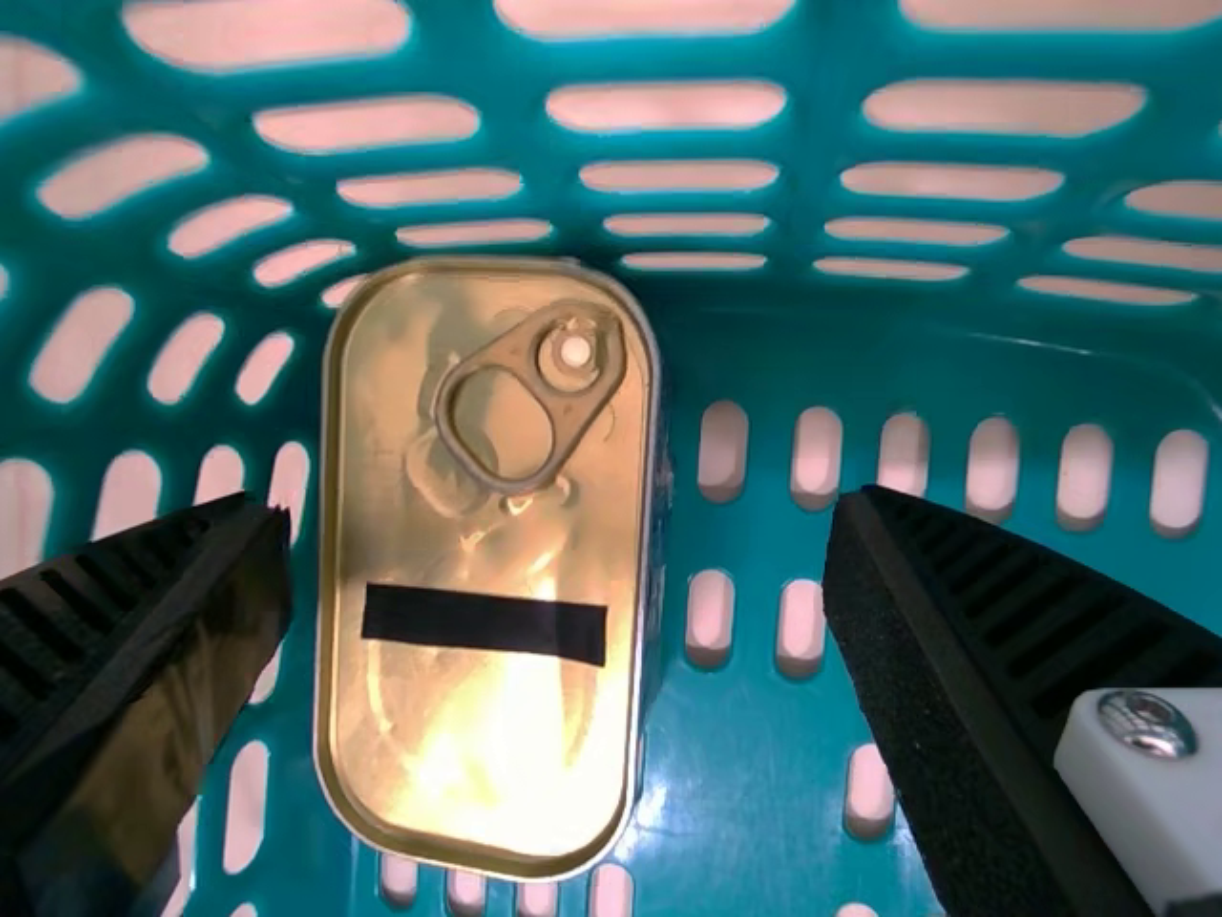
Query: Should a claim that the gold tin near 468,759 takes up less space than the black strip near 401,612 be corrected?
Result: yes
Query: Holding which one near the lens would let the robot see less of the scene, the gold tin near 468,759 or the black strip?
Result: the gold tin
Query: Pushed sideways the short way to the frame's border, which border does the black strip hit, left or right?
Result: left
